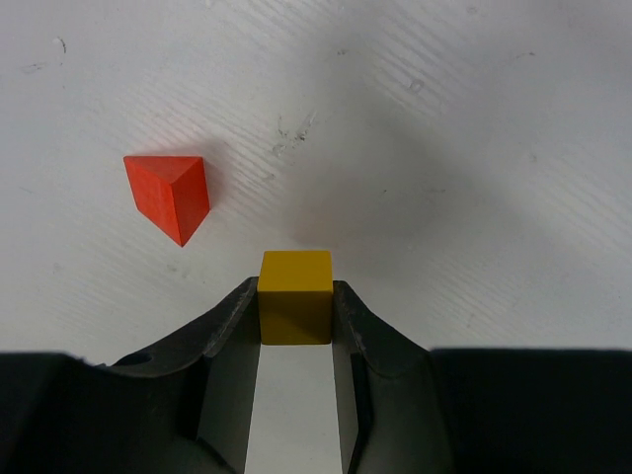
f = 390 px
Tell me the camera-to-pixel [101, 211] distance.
Around 17.5 cm
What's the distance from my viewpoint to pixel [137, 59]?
Around 14.3 cm
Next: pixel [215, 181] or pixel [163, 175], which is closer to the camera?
Pixel [163, 175]
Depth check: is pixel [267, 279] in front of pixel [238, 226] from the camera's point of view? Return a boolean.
True
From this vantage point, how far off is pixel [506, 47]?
Around 13.4 cm
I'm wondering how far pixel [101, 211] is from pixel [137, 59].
Around 7.0 cm
